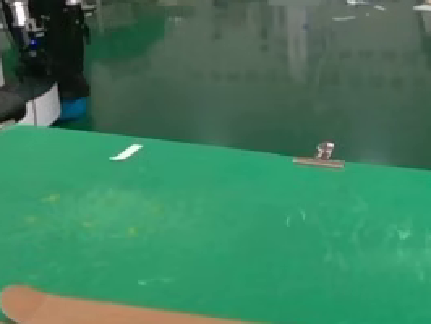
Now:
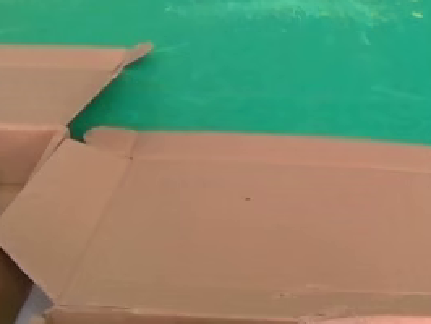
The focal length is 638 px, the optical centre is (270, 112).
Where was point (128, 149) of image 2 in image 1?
out of view
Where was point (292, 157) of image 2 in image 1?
out of view
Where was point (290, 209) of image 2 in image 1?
out of view
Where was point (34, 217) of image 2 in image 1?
out of view
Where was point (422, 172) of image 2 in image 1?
out of view
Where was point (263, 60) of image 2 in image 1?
out of view
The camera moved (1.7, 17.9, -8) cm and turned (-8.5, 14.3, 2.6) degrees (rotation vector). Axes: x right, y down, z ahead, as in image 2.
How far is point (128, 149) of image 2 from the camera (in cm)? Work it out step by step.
Match in image 1: out of view, so can't triangulate
Estimated depth ≈ 47.8 cm
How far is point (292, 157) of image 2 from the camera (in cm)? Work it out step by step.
Match in image 1: out of view, so can't triangulate
Estimated depth ≈ 47.6 cm
